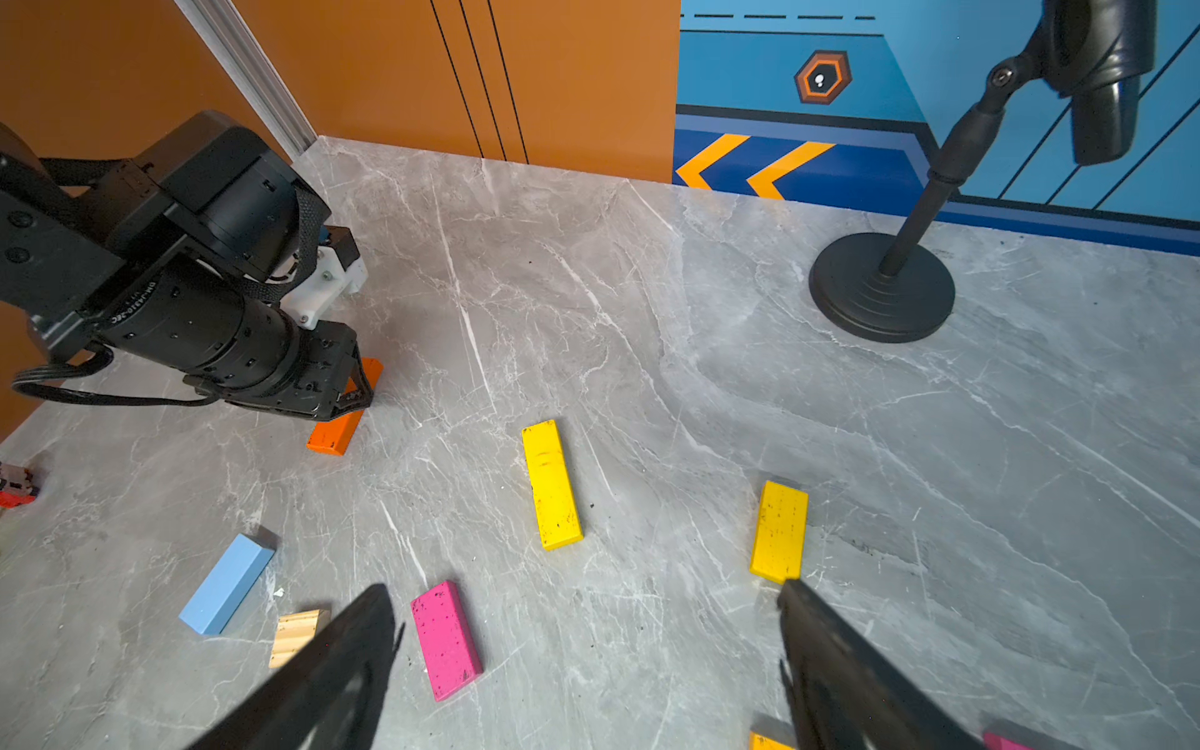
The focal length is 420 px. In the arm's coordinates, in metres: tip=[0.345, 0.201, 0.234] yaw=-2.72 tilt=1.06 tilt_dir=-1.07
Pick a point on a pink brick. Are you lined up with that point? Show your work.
Pink brick: at (447, 647)
Going straight down, the gripper lands at: (634, 646)
Gap right in the picture: about -0.121 m
Gap up in the picture: about -0.002 m
Picture right, in the arm's axes = (cos(yaw), sin(yaw)) = (cos(-2.72), sin(-2.72)) = (-0.912, -0.409)
Picture up, in the arm's axes = (-sin(yaw), cos(yaw)) = (0.409, -0.912)
Move = gap right * picture right + gap up * picture up = -0.121 * (-0.912, -0.409) + (-0.002) * (0.409, -0.912) = (0.110, 0.051) m
New position = tip + move = (0.345, 0.201) + (0.110, 0.051) = (0.455, 0.252) m
Distance to move = sqrt(0.110^2 + 0.051^2) = 0.121 m
Lined up (within 0.02 m)? 0.121 >= 0.02, so no
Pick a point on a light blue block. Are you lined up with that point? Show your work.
Light blue block: at (244, 560)
Going straight down, the gripper lands at: (634, 646)
Gap right in the picture: about -0.296 m
Gap up in the picture: about 0.049 m
Picture right, in the arm's axes = (cos(yaw), sin(yaw)) = (cos(-2.72), sin(-2.72)) = (-0.912, -0.409)
Picture up, in the arm's axes = (-sin(yaw), cos(yaw)) = (0.409, -0.912)
Move = gap right * picture right + gap up * picture up = -0.296 * (-0.912, -0.409) + 0.049 * (0.409, -0.912) = (0.290, 0.076) m
New position = tip + move = (0.345, 0.201) + (0.290, 0.076) = (0.635, 0.277) m
Distance to move = sqrt(0.290^2 + 0.076^2) = 0.300 m
Lined up (within 0.02 m)? 0.300 >= 0.02, so no
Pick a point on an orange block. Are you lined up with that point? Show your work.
Orange block: at (331, 435)
Going straight down, the gripper lands at: (634, 646)
Gap right in the picture: about -0.257 m
Gap up in the picture: about 0.145 m
Picture right, in the arm's axes = (cos(yaw), sin(yaw)) = (cos(-2.72), sin(-2.72)) = (-0.912, -0.409)
Picture up, in the arm's axes = (-sin(yaw), cos(yaw)) = (0.409, -0.912)
Move = gap right * picture right + gap up * picture up = -0.257 * (-0.912, -0.409) + 0.145 * (0.409, -0.912) = (0.294, -0.027) m
New position = tip + move = (0.345, 0.201) + (0.294, -0.027) = (0.639, 0.174) m
Distance to move = sqrt(0.294^2 + (-0.027)^2) = 0.295 m
Lined up (within 0.02 m)? 0.295 >= 0.02, so no
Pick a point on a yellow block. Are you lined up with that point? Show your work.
Yellow block: at (544, 446)
Going straight down, the gripper lands at: (634, 646)
Gap right in the picture: about -0.066 m
Gap up in the picture: about 0.127 m
Picture right, in the arm's axes = (cos(yaw), sin(yaw)) = (cos(-2.72), sin(-2.72)) = (-0.912, -0.409)
Picture up, in the arm's axes = (-sin(yaw), cos(yaw)) = (0.409, -0.912)
Move = gap right * picture right + gap up * picture up = -0.066 * (-0.912, -0.409) + 0.127 * (0.409, -0.912) = (0.112, -0.089) m
New position = tip + move = (0.345, 0.201) + (0.112, -0.089) = (0.457, 0.112) m
Distance to move = sqrt(0.112^2 + (-0.089)^2) = 0.143 m
Lined up (within 0.02 m)? 0.143 >= 0.02, so no
